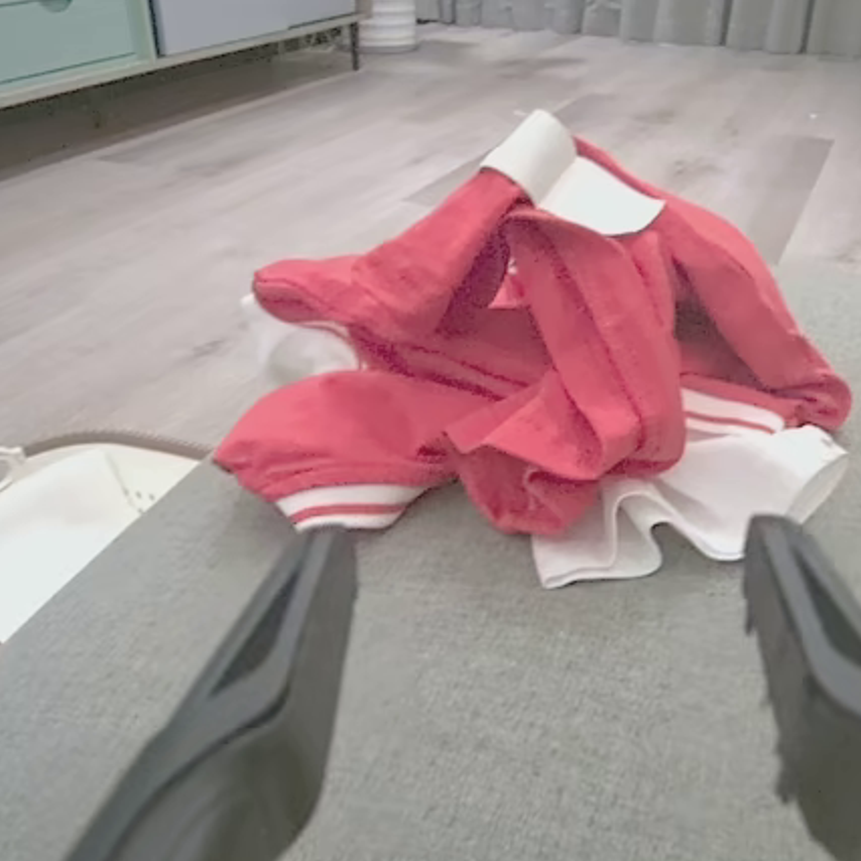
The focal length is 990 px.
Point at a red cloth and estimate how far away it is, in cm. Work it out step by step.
Pixel: (476, 333)
Edge pixels: (222, 466), (760, 259)
Size in the image = √((760 − 222)² + (466 − 259)²) = 576 px
True size ≈ 19.4 cm
Distance = focal length × true size ÷ size in the image = 990 × 19.4 ÷ 576 = 33.3 cm
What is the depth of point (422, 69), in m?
3.145
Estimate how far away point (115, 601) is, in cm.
31.3
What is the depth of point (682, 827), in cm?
23.4
